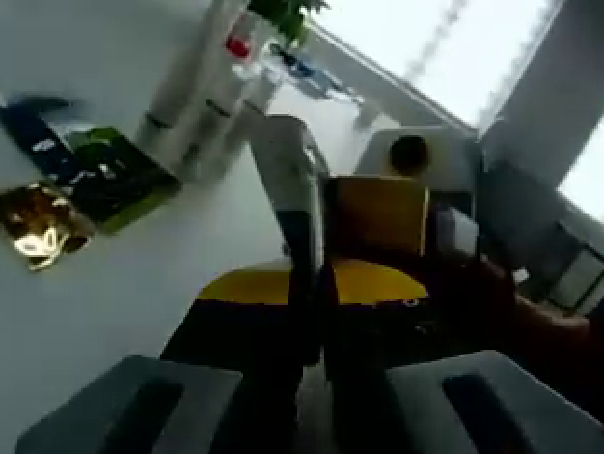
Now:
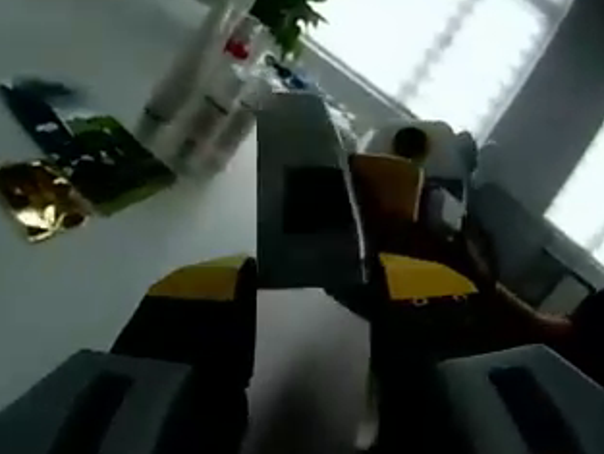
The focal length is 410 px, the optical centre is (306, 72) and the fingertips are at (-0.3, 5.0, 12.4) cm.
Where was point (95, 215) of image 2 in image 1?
[98, 235]
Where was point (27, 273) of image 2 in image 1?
[30, 302]
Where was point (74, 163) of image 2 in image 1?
[73, 181]
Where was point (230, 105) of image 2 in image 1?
[232, 107]
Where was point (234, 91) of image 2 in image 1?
[236, 93]
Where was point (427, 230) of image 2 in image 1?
[436, 259]
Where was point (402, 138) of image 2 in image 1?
[399, 150]
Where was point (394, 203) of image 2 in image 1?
[394, 236]
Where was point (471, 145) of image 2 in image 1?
[477, 143]
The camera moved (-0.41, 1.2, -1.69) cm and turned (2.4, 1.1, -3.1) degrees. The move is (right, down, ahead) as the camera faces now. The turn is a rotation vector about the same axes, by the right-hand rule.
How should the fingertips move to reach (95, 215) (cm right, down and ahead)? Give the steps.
In image 1: (98, 235)
Lens distortion: too large to triangulate
Depth ≈ 24.5 cm
Right of the camera ≈ -14.7 cm
Down from the camera ≈ 9.9 cm
From the fingertips = (right, down, depth) − fingertips = (-14.7, 9.9, 24.5) − (-0.3, 5.0, 12.4) = (-14.4, 4.9, 12.1) cm
Between the fingers? no
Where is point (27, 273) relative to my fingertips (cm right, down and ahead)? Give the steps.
In image 1: (30, 302)
Lens distortion: too large to triangulate
Depth ≈ 16.2 cm
Right of the camera ≈ -15.0 cm
Down from the camera ≈ 10.8 cm
From the fingertips = (right, down, depth) − fingertips = (-15.0, 10.8, 16.2) − (-0.3, 5.0, 12.4) = (-14.7, 5.8, 3.8) cm
Between the fingers? no
